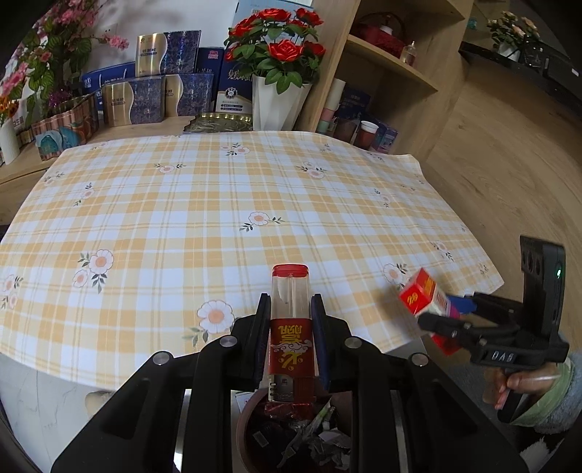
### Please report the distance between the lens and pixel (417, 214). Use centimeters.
About 49.3 cm.

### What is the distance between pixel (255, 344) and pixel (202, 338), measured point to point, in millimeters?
About 153 mm.

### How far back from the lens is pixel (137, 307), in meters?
0.195 m or so.

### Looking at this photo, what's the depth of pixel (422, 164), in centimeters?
Its depth is about 78.9 cm.

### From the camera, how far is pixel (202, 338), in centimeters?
19.9 cm or so.

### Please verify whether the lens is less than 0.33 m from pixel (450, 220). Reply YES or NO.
NO

